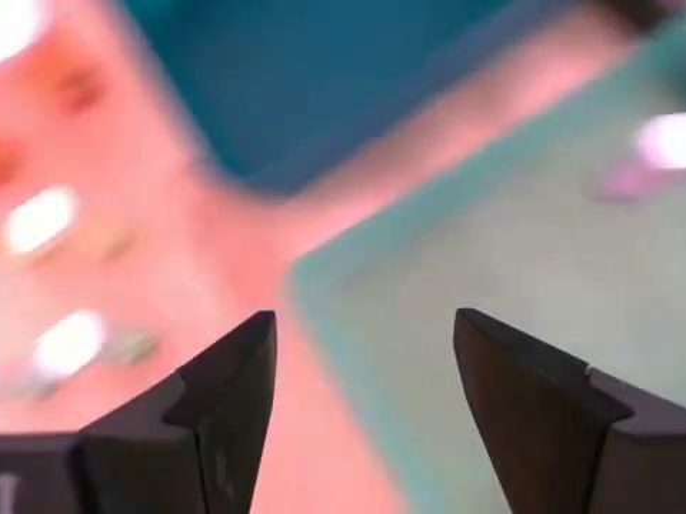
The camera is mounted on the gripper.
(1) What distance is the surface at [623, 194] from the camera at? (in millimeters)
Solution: 259
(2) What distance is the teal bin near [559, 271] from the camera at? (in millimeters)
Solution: 260
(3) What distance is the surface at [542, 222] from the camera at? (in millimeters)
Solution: 265
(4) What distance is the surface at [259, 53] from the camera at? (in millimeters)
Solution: 302
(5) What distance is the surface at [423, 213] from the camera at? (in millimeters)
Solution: 260
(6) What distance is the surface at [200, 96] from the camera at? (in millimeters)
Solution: 302
